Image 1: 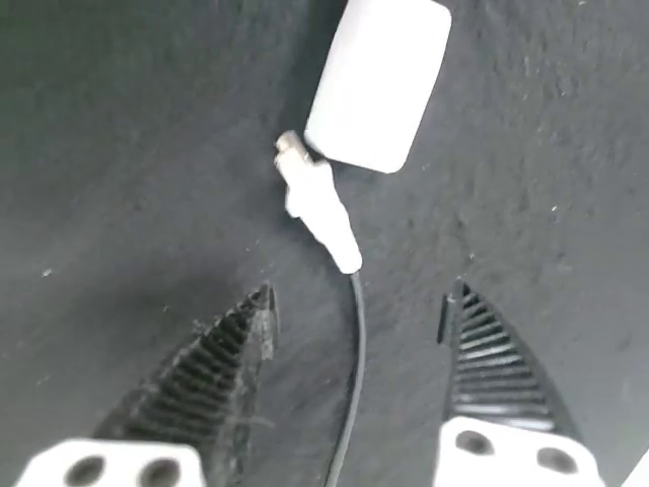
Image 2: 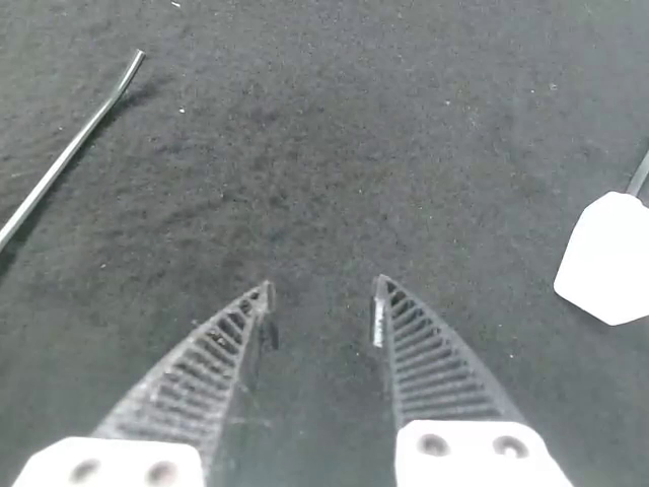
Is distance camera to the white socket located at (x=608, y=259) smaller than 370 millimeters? yes
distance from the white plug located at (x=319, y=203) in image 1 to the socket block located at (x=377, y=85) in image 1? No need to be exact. The distance is about 42 millimeters.
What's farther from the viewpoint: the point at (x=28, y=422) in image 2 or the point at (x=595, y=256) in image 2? The point at (x=595, y=256) in image 2.
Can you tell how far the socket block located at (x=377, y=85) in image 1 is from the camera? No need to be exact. 138 millimeters or so.
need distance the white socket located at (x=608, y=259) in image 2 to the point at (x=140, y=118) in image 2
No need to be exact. Looks like 202 millimeters.
